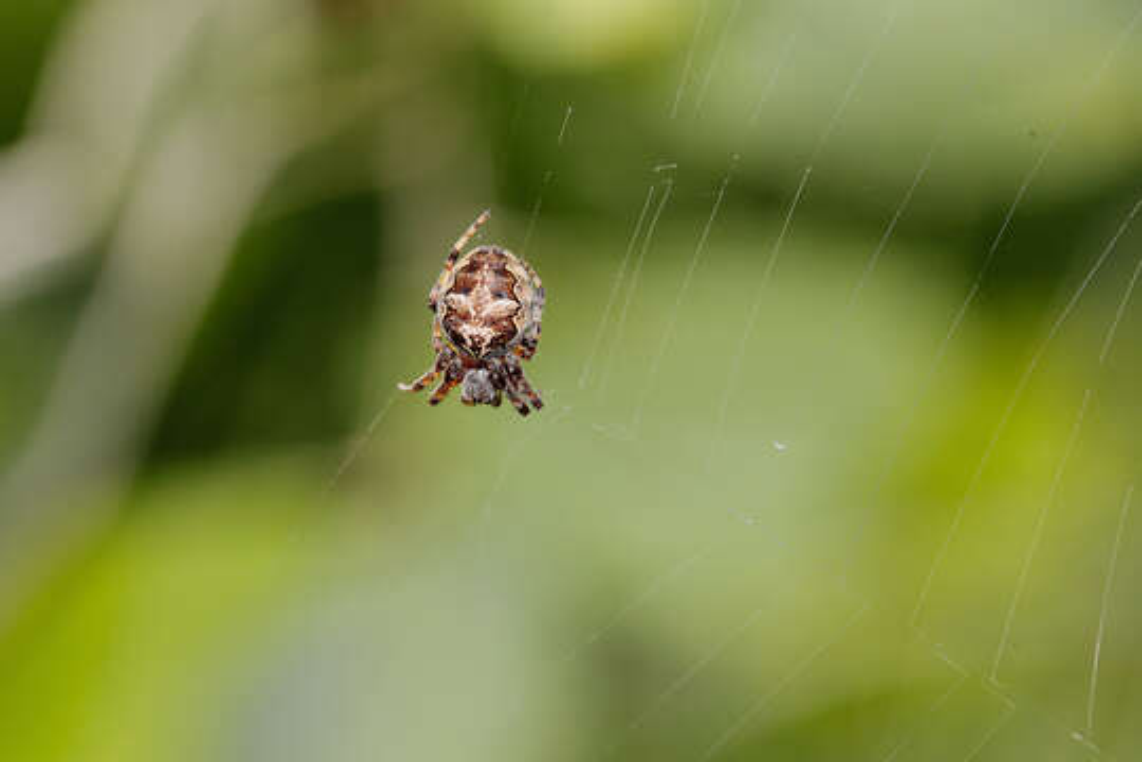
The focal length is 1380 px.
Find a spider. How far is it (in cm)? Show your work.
Position in the image: (483, 327)
Edge pixels: (481, 403), (487, 212)
Size in the image = √((487 - 481)² + (403 - 212)²) = 191 px
Real size ≈ 1.4 cm
Depth = focal length · real size / size in the image = 1380 · 1.4 / 191 = 10.1 cm
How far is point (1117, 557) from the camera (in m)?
0.086
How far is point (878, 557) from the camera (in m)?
0.089
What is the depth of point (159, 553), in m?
0.095
